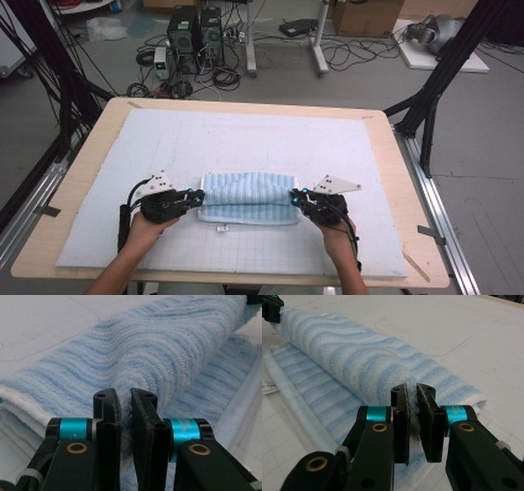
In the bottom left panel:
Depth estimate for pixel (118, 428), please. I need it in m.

0.079

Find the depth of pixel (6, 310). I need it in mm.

253

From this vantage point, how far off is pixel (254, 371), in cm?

27.5

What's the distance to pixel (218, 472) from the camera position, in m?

0.064

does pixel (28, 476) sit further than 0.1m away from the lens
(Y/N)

N

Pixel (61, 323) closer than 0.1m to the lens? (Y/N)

N

